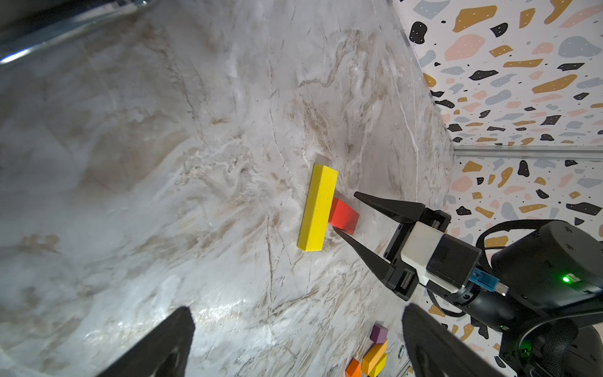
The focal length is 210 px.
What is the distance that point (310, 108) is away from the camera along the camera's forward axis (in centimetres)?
21.8

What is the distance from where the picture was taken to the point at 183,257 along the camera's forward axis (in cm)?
15.4

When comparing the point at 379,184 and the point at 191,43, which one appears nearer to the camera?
the point at 191,43

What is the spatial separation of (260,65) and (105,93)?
0.343 ft

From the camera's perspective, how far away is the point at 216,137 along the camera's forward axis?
0.156 metres

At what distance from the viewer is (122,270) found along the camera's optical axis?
0.130m

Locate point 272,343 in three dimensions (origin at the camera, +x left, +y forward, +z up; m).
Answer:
(0.027, 0.236, -0.154)

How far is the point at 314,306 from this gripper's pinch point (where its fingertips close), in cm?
20.6

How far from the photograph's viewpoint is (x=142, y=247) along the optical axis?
5.33 inches

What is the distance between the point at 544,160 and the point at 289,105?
0.860 metres

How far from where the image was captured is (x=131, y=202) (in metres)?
0.128

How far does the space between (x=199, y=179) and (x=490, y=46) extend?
1.658 feet

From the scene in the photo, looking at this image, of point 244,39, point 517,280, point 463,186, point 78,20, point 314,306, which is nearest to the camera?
point 78,20

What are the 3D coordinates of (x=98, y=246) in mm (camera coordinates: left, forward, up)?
(113, 121, -27)

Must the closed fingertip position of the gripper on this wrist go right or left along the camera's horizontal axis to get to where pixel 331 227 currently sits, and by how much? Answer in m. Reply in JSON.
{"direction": "right", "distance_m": 0.044}

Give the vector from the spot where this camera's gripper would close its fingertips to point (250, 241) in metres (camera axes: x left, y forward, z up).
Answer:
(0.043, 0.097, 0.012)

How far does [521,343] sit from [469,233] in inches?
25.64

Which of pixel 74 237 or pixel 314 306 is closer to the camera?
pixel 74 237

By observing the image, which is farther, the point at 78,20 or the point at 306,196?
the point at 306,196

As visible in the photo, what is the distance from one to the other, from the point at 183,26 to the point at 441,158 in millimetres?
684

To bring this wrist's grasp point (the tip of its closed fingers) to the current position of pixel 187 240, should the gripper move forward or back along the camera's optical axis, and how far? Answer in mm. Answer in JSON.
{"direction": "forward", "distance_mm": 58}

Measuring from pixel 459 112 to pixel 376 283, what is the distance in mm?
484

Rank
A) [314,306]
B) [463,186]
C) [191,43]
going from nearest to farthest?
[191,43]
[314,306]
[463,186]

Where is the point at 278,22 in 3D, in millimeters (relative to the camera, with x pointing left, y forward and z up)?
(16, 177, 135)

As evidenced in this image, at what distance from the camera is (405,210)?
0.799 ft

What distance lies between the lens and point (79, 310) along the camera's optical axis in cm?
11.9

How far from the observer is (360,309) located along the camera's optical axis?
38.5cm
